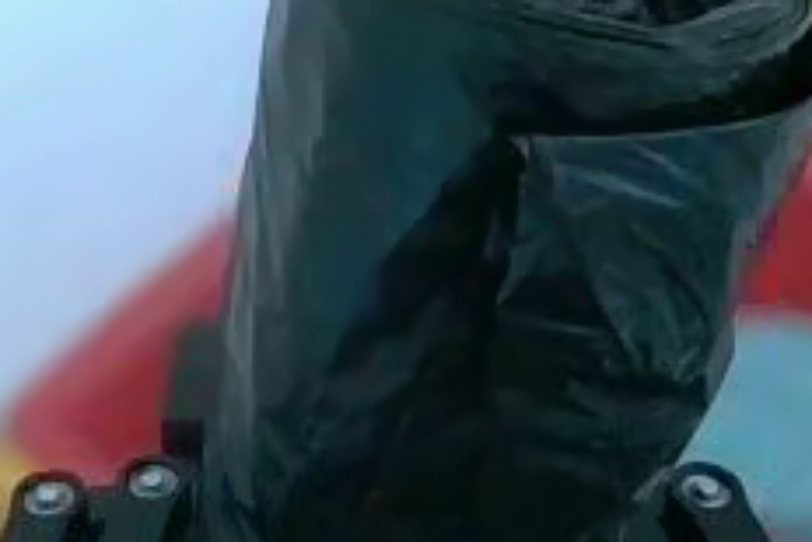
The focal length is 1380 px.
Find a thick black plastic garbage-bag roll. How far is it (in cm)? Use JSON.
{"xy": [526, 253], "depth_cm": 10.3}
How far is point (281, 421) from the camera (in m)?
0.121
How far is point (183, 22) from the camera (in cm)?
34.8
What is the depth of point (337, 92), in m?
0.103
